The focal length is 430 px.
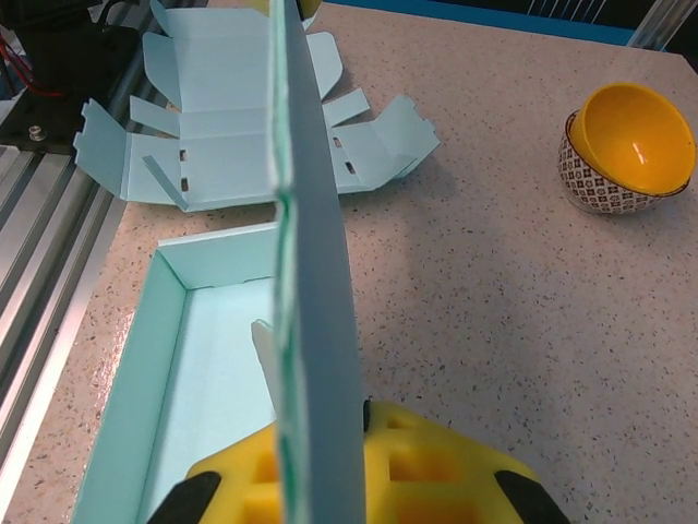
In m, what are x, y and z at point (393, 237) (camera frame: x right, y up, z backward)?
(0.037, 0.025, -0.370)

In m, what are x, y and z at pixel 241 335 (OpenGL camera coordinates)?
(-0.067, -0.042, -0.261)

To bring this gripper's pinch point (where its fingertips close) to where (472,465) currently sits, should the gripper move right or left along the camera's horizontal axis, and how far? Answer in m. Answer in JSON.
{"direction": "right", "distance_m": 0.017}

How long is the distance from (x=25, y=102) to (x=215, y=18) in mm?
219

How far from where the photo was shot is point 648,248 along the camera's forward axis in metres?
0.406

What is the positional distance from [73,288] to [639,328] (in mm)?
445

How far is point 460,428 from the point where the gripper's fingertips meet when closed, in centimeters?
22.0

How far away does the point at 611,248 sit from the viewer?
39.9 centimetres

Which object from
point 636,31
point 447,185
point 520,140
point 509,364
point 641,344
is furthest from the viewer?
point 636,31

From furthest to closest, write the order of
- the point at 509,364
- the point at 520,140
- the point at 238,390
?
1. the point at 520,140
2. the point at 509,364
3. the point at 238,390

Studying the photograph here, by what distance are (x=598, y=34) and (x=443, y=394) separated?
0.696 metres

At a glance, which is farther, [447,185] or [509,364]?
[447,185]

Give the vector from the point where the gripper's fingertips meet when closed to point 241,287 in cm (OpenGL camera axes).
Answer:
(-7.3, 2.1, -18.9)

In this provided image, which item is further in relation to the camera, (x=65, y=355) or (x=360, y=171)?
(x=360, y=171)

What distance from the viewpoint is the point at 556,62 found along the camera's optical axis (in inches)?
22.99

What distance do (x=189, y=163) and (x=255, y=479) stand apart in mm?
357

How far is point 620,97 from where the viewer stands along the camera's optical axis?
393mm

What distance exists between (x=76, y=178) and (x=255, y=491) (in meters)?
0.389

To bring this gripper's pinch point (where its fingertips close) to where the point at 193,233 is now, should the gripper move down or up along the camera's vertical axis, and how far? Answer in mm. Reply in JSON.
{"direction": "up", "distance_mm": 62}

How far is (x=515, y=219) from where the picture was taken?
0.403 meters

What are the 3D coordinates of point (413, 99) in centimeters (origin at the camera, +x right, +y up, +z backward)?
(7.3, 19.1, -48.8)

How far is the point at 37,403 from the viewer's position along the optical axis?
0.260m

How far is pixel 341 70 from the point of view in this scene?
50.1 centimetres

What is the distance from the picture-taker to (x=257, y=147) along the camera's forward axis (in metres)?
0.401

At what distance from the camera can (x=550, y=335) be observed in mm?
337

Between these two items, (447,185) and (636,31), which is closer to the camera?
(447,185)

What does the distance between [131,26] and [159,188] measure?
29.4cm
